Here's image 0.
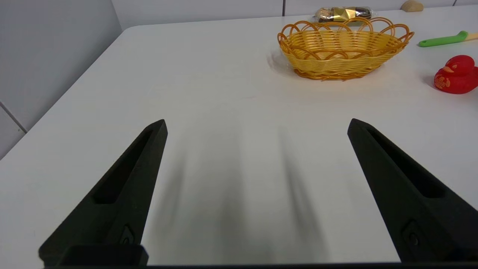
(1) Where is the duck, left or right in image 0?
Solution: right
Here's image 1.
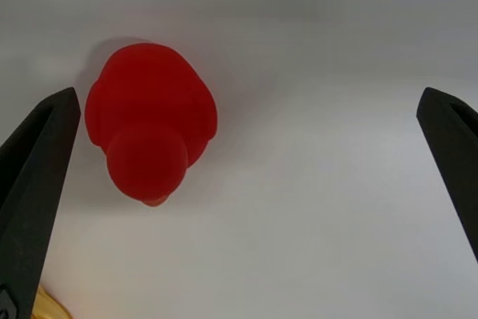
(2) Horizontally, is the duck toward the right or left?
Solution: left
